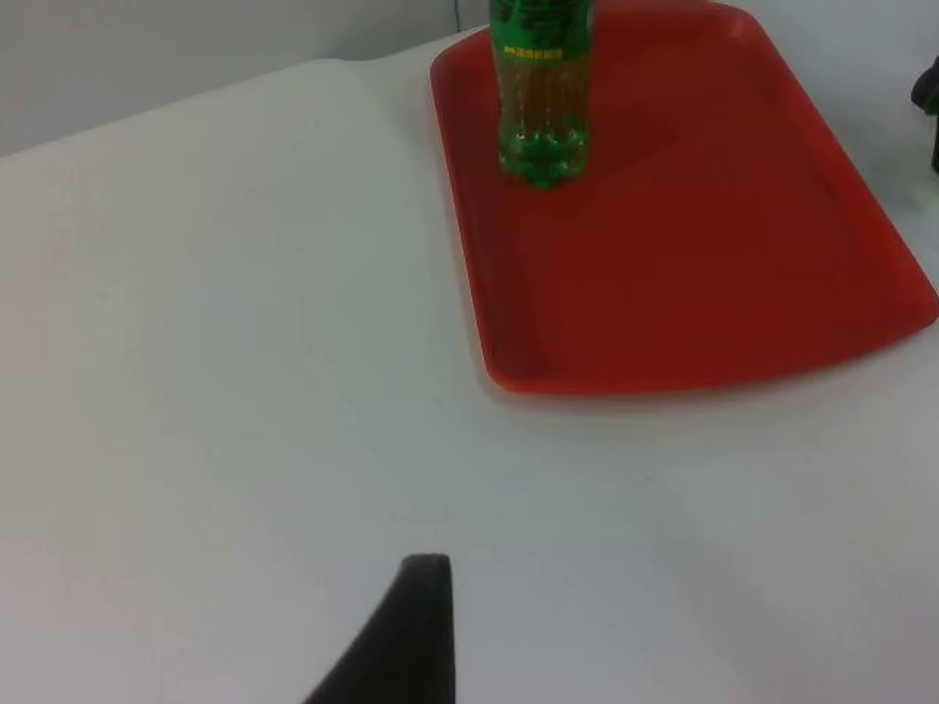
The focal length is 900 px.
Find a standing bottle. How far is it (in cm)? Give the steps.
Pixel: (543, 88)
Opposite edges: (499, 94), (589, 94)
Span in pixels = 589 - 499 = 90 px
True span: about 5.7 cm
Depth = focal length * true span / span in pixels = 900 * 5.7 / 90 = 57.0 cm
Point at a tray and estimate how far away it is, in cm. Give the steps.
Pixel: (706, 264)
Opposite edges: (461, 233), (847, 158)
Span in pixels = sqrt((847 - 461)^2 + (233 - 158)^2) = 393 px
True span: about 25.7 cm
Depth = focal length * true span / span in pixels = 900 * 25.7 / 393 = 58.9 cm
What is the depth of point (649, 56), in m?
0.703
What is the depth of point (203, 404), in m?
0.515
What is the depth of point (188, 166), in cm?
66.2
